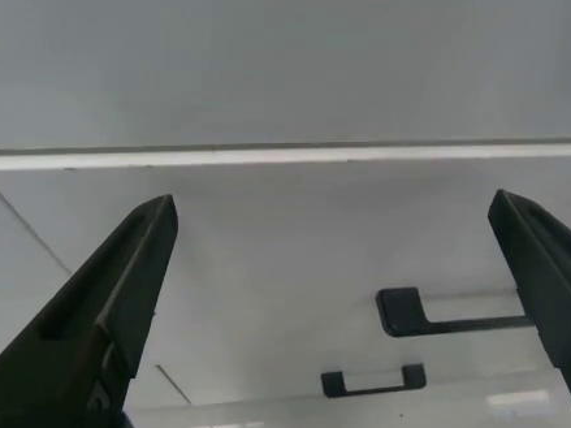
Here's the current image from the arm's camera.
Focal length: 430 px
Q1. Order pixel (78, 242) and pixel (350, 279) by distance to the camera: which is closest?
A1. pixel (78, 242)

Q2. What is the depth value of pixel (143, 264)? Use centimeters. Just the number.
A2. 10.1

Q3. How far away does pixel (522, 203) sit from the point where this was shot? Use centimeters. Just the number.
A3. 10.9

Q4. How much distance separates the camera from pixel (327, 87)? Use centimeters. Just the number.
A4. 12.1

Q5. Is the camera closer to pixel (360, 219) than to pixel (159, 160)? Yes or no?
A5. No

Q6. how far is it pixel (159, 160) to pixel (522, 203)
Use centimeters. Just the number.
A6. 10.3

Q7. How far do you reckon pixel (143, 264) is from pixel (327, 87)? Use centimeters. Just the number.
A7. 6.9

